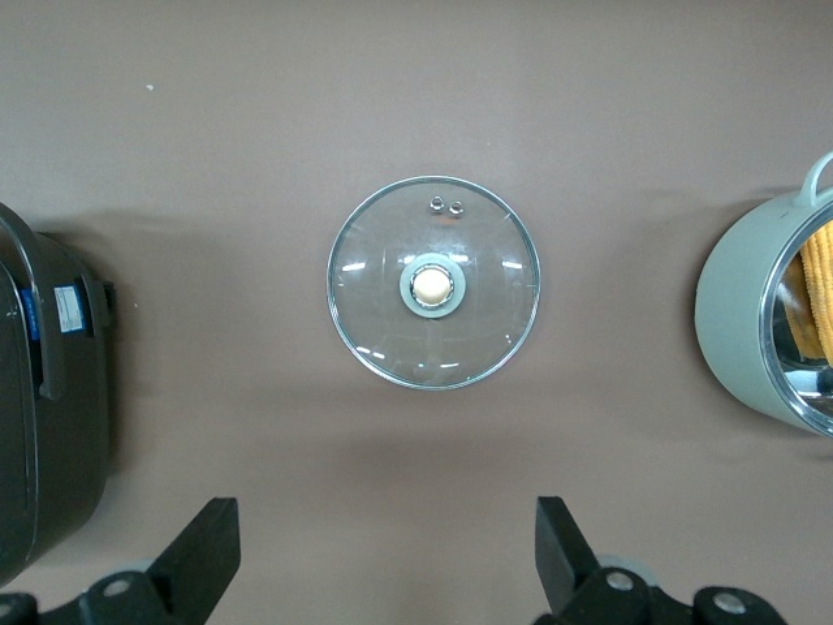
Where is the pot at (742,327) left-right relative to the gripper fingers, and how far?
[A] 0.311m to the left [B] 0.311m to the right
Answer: B
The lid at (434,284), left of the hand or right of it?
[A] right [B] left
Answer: A
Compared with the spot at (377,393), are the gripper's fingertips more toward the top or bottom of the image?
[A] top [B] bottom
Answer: B
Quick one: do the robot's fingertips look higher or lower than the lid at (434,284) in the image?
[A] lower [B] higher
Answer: A
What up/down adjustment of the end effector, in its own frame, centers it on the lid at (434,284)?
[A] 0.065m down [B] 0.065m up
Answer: B
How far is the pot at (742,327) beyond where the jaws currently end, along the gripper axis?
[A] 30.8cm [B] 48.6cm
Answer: A
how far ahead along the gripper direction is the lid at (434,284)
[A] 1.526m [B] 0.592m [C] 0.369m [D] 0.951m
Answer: C
